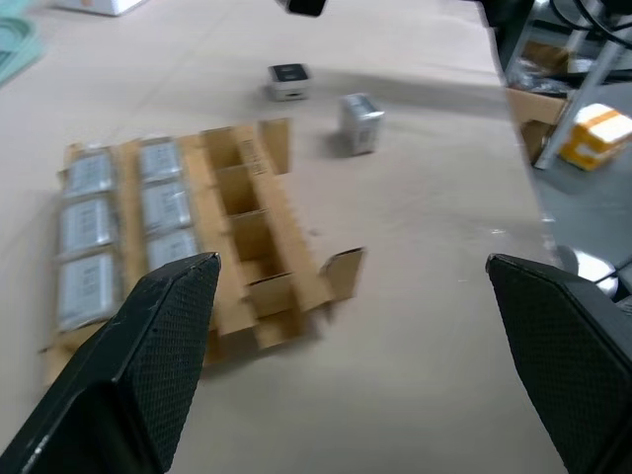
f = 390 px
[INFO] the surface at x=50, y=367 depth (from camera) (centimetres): 17.9
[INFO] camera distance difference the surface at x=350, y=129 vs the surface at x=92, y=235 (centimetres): 13.4
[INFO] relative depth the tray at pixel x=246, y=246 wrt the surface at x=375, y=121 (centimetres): -8.8
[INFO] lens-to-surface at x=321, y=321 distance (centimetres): 23.5
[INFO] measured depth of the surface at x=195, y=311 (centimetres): 8.4
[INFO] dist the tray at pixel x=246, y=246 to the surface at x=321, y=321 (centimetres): 6.6
